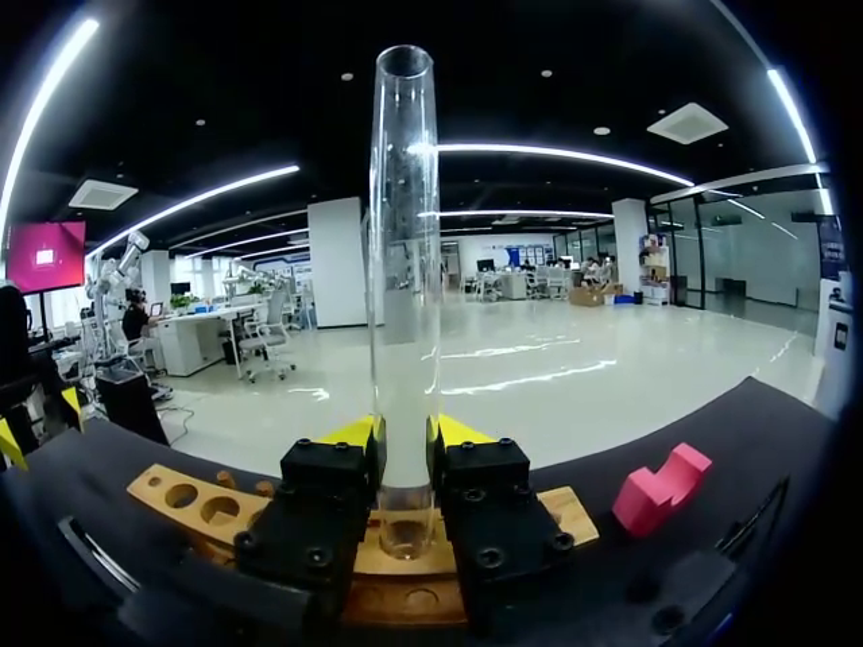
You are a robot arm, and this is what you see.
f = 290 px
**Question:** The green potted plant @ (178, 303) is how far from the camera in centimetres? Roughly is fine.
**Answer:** 306 cm from the camera.

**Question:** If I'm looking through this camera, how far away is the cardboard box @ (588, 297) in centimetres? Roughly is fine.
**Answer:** The depth is 511 cm.

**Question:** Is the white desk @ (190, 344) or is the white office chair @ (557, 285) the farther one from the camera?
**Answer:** That would be the white office chair.

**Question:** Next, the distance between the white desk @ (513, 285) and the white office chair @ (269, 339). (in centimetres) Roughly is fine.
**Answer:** About 453 cm apart.

